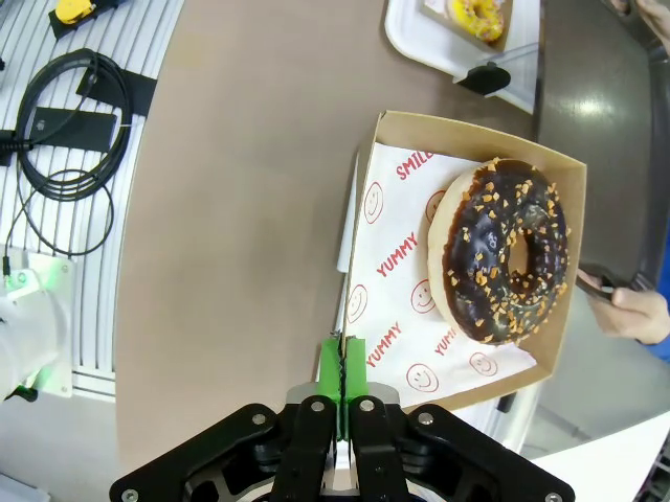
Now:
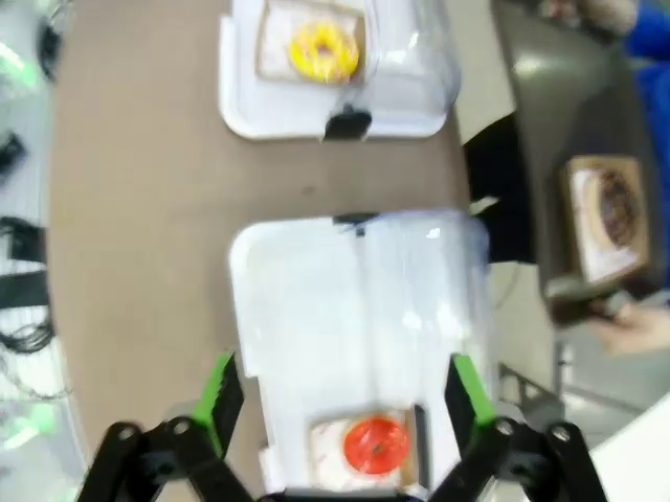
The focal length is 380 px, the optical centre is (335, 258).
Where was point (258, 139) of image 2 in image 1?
[405, 59]
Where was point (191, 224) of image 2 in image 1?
[325, 109]
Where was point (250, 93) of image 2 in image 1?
[409, 18]
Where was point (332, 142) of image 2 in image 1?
[462, 86]
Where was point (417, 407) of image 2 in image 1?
hidden
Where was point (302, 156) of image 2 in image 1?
[437, 89]
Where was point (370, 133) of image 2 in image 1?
[497, 94]
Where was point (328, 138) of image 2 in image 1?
[463, 83]
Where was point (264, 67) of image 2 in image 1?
[428, 4]
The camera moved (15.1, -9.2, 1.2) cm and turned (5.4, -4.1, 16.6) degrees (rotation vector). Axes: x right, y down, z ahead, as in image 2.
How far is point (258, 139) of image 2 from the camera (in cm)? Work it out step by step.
Match in image 1: (405, 59)
Lens distortion: too large to triangulate
Depth by eye ≈ 46.1 cm
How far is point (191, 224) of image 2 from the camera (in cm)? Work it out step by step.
Match in image 1: (325, 109)
Lens distortion: too large to triangulate
Depth by eye ≈ 44.0 cm
